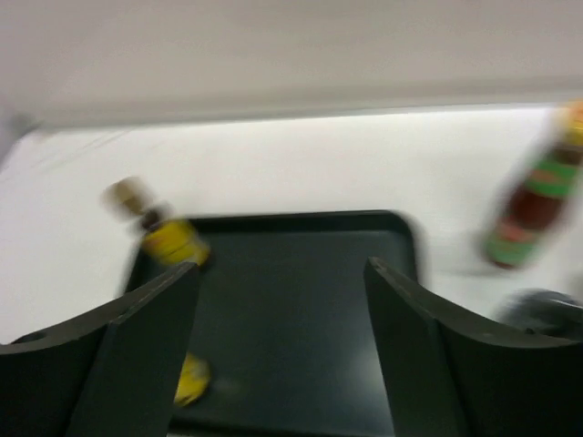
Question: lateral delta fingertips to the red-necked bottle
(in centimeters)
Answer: 19.8 centimetres to the right

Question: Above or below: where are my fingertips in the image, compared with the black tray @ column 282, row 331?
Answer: above

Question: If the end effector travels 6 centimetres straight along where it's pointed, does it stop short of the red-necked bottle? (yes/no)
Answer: yes

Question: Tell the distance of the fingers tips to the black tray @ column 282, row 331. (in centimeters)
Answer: 25.2 centimetres

